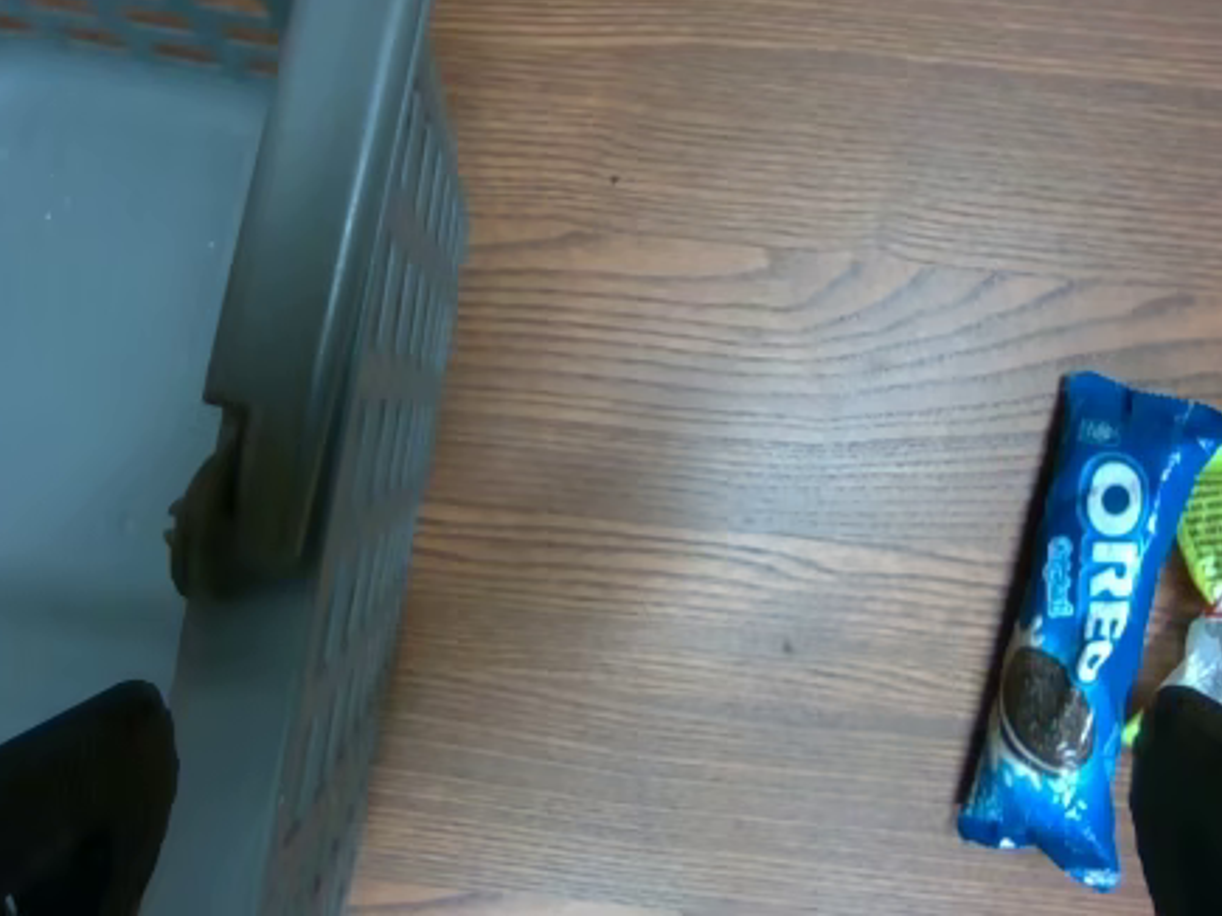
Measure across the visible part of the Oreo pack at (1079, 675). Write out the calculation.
Real size ≈ 18.8 cm
Edge pixels: (1036, 847), (1150, 395)
Size in pixels = sqrt((1150 - 1036)^2 + (847 - 395)^2) = 466 px
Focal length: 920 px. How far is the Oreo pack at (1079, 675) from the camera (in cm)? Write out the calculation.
Distance = focal length * real size / size in pixels = 920 * 18.8 / 466 = 37.1 cm
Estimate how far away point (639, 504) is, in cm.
38.8
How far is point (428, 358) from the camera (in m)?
0.324
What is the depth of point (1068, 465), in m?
0.377
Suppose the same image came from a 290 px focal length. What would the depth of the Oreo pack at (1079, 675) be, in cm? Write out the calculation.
Distance = focal length * real size / size in pixels = 290 * 18.8 / 466 = 11.7 cm
